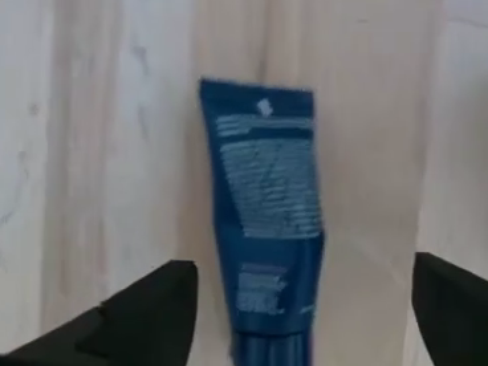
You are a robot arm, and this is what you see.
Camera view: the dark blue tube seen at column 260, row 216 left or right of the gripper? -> left
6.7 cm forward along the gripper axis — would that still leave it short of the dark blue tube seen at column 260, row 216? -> no
